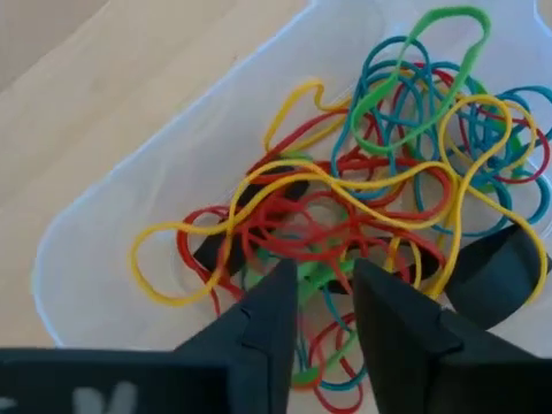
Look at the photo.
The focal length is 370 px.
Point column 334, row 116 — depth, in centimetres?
Approx. 18.4 cm
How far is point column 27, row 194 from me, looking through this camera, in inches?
Approx. 7.3 in
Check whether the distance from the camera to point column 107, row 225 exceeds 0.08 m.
Yes
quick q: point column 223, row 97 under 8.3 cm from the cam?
No
